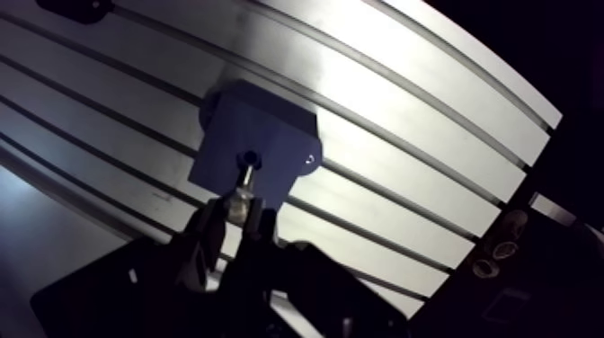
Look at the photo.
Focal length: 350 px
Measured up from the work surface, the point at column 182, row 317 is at 236 mm.
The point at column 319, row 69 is 0 mm above the work surface.
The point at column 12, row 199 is 15 mm above the work surface.
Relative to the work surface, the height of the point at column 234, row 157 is 70 mm.
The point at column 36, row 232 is 15 mm above the work surface.
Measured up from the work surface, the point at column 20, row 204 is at 15 mm.
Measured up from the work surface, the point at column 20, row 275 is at 18 mm.
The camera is 297 mm above the work surface.
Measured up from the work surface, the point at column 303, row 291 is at 202 mm.
